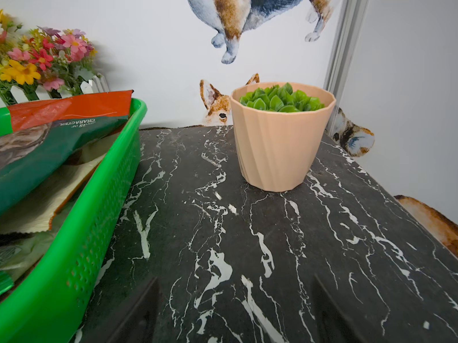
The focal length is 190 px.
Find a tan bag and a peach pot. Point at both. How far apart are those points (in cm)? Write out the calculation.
Tan bag: at (43, 205), depth ≈ 15.9 cm
Peach pot: at (278, 148), depth ≈ 23.7 cm
Offset in the image plane ≈ 21.9 cm
Depth offset = 23.7 − 15.9 = 7.8 cm
Total distance = √(offset in the image plane² + depth offset²) = √(21.9² + 7.8²) = 23.2 cm
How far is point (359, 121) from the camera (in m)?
0.42
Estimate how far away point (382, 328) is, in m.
0.16
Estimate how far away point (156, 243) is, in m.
0.23
